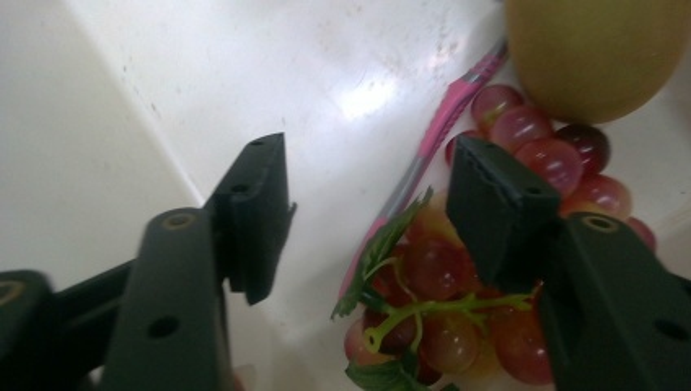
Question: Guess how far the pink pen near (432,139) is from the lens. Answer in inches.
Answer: 6.2

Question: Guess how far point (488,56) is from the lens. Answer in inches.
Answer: 6.0

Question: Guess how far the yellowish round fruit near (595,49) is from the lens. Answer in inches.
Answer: 4.2

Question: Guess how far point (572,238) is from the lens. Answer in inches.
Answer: 2.8

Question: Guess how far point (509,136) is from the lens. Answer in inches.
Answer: 4.9

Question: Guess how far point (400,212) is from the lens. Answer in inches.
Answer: 6.5

